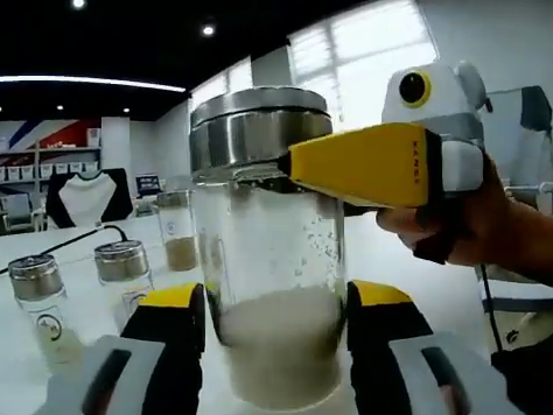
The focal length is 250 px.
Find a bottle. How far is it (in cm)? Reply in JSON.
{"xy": [123, 266], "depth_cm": 14.3}
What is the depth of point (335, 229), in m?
0.09
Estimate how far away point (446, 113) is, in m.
0.12
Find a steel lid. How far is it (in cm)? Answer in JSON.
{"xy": [258, 97], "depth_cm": 7.7}
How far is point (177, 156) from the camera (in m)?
4.60
